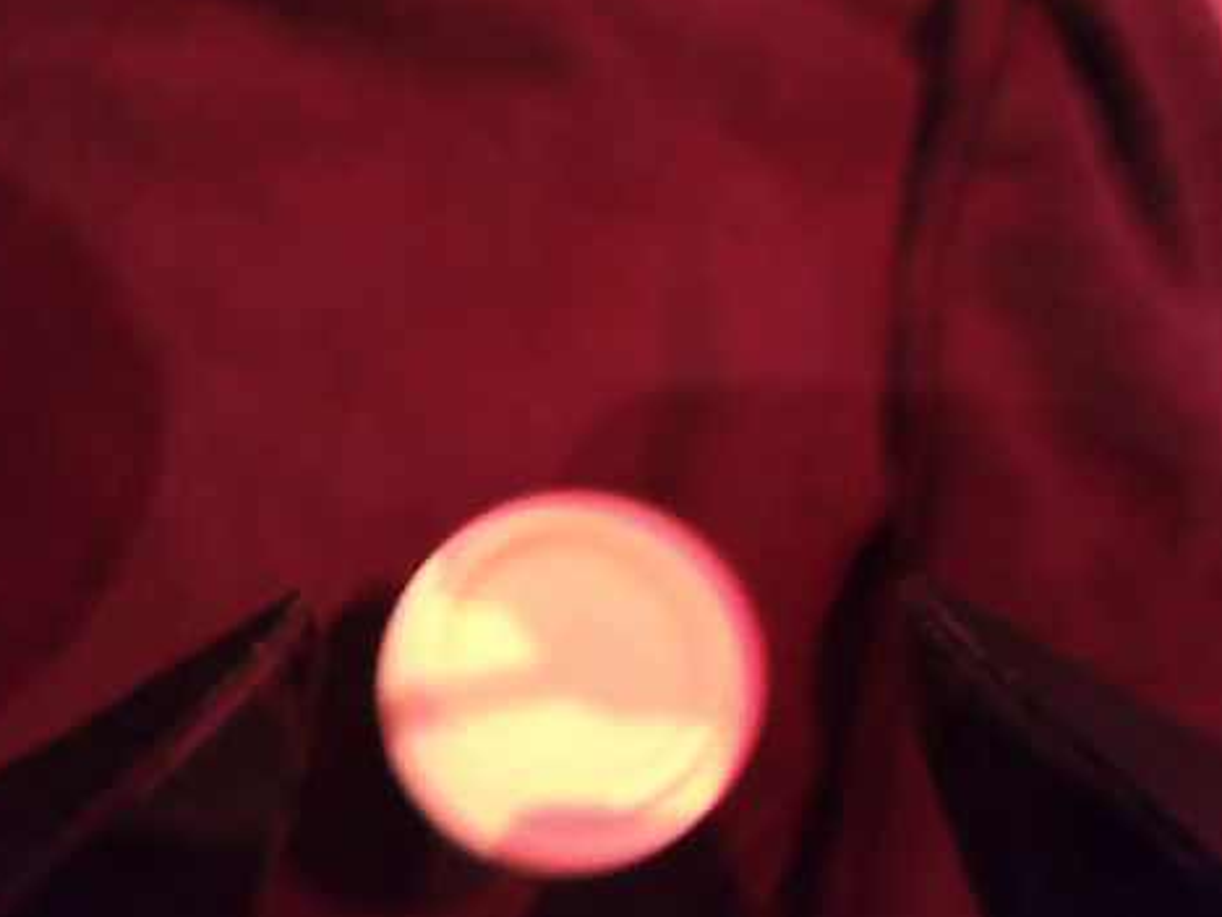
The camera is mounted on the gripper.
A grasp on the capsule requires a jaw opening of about 3.7cm.
